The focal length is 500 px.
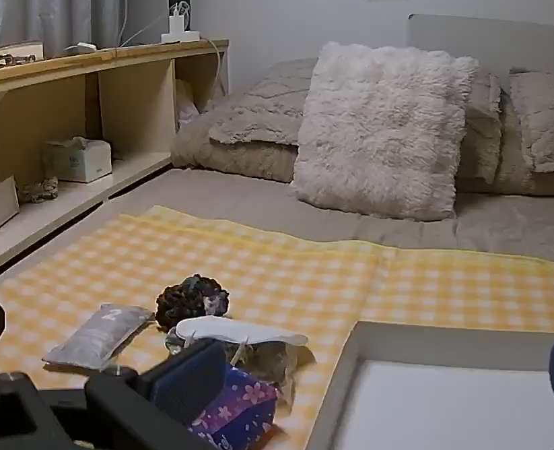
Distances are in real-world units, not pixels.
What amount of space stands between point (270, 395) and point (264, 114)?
0.855 m

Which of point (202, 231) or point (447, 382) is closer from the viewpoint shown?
point (447, 382)

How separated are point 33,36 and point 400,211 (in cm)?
103.2

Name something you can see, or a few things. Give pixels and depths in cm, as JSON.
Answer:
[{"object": "white tray", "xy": [476, 397], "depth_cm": 46.8}]

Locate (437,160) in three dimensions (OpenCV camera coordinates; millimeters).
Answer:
(314, -128, 950)

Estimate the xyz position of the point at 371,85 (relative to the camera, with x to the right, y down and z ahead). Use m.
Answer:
(0.191, -0.290, 1.005)

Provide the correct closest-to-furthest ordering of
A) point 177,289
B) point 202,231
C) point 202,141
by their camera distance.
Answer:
point 177,289
point 202,231
point 202,141

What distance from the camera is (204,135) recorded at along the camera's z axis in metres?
1.232

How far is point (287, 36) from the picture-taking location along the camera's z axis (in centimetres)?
147.3

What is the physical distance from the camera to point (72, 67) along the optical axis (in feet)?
2.837

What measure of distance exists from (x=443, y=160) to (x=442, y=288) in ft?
1.155

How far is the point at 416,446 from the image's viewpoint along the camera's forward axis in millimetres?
416

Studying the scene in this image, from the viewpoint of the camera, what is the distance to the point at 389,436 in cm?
43.4

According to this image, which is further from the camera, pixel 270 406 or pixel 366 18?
pixel 366 18

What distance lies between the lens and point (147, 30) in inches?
62.25

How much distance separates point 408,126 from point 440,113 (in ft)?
0.235

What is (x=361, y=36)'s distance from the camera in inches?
55.37

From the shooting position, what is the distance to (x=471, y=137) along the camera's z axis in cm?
106.4
